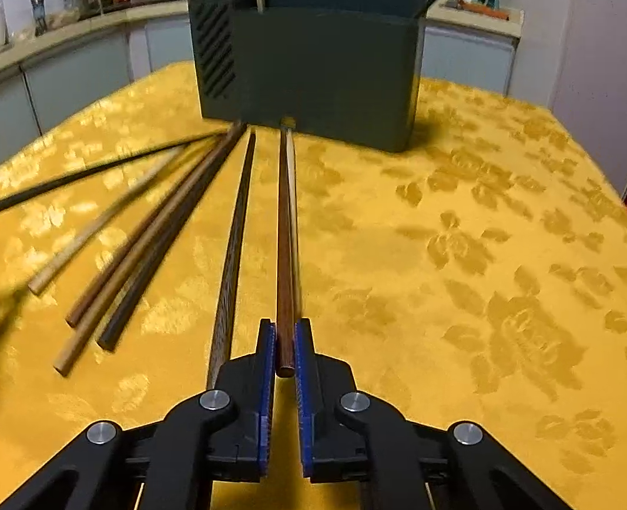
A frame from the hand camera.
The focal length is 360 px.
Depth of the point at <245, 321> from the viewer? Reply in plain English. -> The range from the camera to the point at <245, 321> is 0.164 m.
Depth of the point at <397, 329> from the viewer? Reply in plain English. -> The range from the camera to the point at <397, 329> is 0.164 m.
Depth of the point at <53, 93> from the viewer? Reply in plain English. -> The range from the camera to the point at <53, 93> is 0.711 m.
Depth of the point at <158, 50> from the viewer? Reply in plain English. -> The range from the camera to the point at <158, 50> is 0.951 m.
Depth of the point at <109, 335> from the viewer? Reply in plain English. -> The range from the camera to the point at <109, 335> is 0.146 m.
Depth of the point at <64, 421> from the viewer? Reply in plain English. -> The range from the camera to the point at <64, 421> is 0.116 m.
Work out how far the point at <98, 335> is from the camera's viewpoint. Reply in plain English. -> The camera is separated from the point at <98, 335> by 0.150 m.
